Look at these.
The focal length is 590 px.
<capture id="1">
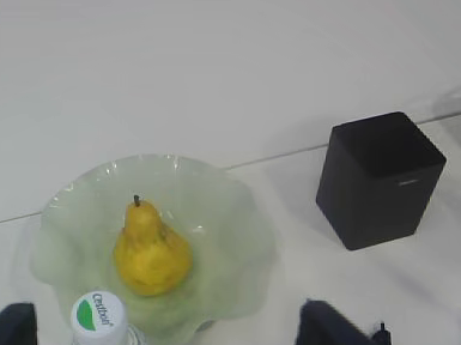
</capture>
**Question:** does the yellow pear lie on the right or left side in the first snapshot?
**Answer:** Left

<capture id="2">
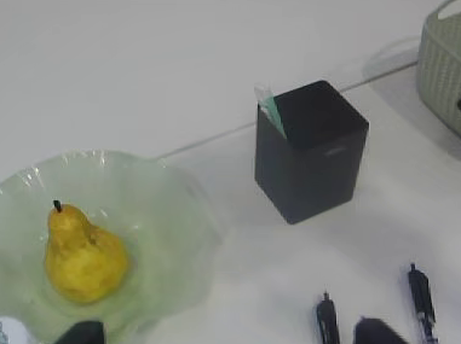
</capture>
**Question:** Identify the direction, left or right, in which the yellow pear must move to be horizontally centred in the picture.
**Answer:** Right

